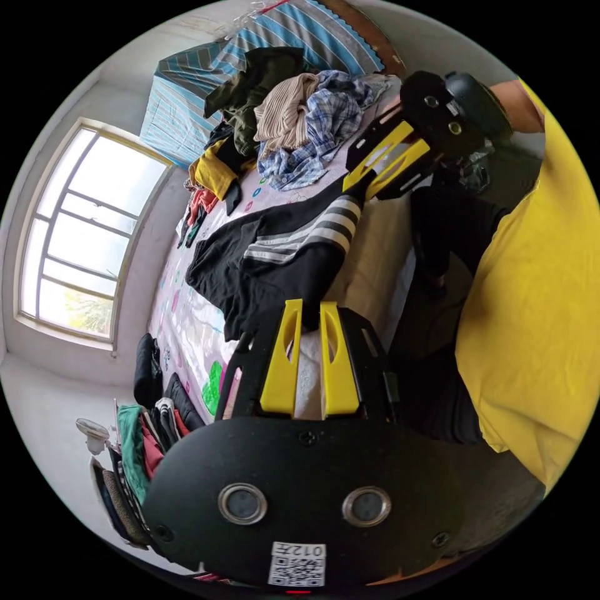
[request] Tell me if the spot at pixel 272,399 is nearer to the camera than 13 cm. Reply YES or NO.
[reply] YES
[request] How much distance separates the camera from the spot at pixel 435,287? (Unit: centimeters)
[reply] 66.8
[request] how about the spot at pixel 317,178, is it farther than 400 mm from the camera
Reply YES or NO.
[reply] NO
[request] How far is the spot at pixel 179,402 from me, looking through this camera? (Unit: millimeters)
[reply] 461
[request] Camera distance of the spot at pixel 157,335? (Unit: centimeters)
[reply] 102.5
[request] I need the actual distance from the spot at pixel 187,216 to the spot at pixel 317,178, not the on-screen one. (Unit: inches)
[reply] 51.0
